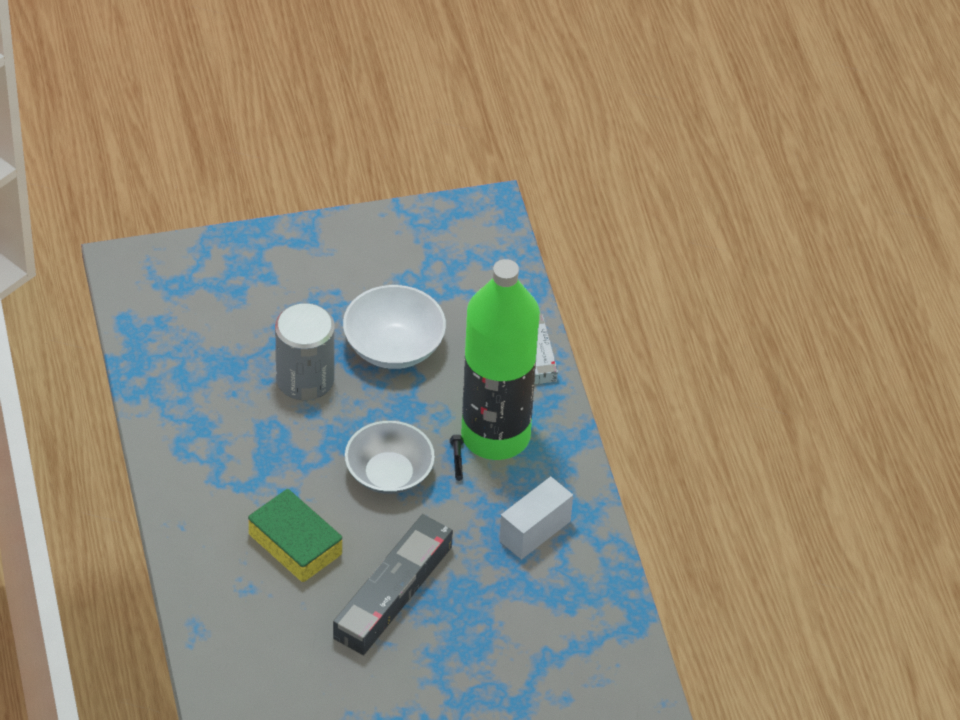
The photo places the sponge at (295, 535) at a depth of 399 centimeters.
From the viewpoint of this photo, the surface at (471, 376) is 403 centimeters away.
From the lens, the block at (536, 517) is about 400 centimeters away.
